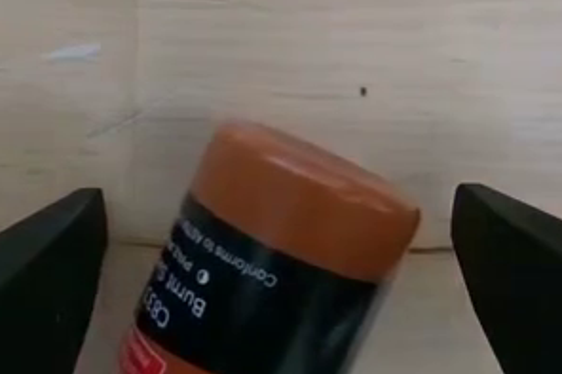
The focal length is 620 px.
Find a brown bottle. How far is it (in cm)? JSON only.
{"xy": [266, 291], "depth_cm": 8.6}
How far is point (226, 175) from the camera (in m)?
0.089
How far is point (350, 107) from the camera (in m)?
0.114
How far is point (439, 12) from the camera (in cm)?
11.3
